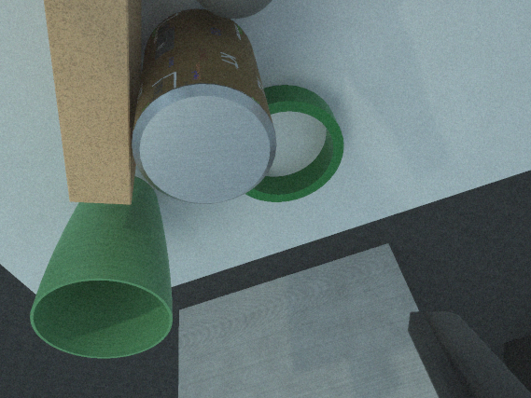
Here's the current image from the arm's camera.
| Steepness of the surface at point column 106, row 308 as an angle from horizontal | 84 deg |
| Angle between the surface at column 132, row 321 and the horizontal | 86 deg |
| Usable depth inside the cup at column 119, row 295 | 5 in |
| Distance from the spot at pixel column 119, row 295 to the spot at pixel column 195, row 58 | 8 in |
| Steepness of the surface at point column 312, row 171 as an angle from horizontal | 90 deg |
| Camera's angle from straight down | 41 deg |
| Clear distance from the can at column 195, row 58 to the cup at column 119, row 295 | 2 in |
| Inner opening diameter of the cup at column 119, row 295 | 3 in |
